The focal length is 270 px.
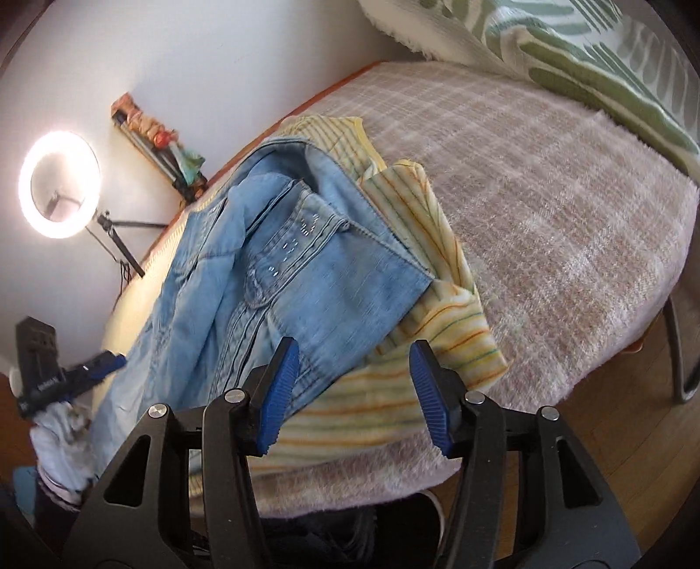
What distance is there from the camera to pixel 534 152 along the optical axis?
161 mm

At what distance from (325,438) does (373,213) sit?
0.467ft

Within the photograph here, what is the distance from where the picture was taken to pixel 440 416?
0.071 m

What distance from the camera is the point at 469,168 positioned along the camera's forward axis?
0.185 m

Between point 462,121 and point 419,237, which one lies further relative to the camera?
point 462,121

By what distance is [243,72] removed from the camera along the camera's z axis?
40.9 cm

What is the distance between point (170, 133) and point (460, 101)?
0.536 meters

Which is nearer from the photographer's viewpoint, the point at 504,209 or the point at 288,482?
the point at 288,482

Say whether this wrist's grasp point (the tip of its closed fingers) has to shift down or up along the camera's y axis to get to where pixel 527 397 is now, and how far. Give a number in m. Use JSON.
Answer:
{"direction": "down", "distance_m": 0.020}

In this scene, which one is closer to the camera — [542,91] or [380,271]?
[380,271]

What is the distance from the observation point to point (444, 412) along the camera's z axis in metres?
0.069

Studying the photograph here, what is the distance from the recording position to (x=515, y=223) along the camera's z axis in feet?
0.481

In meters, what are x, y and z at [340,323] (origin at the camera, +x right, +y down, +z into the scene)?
(-0.006, 0.023, 0.148)

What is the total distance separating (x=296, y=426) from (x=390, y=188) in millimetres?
176

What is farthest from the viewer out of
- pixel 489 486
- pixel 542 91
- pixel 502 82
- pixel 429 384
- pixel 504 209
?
pixel 502 82

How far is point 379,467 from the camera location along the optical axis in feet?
0.388

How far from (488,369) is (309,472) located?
11.7 centimetres

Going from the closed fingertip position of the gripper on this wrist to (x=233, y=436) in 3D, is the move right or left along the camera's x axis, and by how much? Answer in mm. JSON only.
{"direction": "left", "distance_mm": 33}

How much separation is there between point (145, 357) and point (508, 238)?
40.4 centimetres

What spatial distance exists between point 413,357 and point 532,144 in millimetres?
200

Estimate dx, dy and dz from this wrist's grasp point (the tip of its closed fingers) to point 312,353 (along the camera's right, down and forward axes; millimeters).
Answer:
(-24, 4, 19)

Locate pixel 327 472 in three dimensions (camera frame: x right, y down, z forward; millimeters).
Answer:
(-15, 110, 126)

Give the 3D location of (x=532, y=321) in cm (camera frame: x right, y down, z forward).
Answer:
(9.5, 2.1, 11.9)

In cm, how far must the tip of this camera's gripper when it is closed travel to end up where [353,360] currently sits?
1.5

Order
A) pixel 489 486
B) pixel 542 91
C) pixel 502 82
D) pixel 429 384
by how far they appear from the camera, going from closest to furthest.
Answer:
pixel 489 486, pixel 429 384, pixel 542 91, pixel 502 82

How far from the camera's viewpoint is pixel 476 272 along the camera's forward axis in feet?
0.480

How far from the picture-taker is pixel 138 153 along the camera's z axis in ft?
1.381
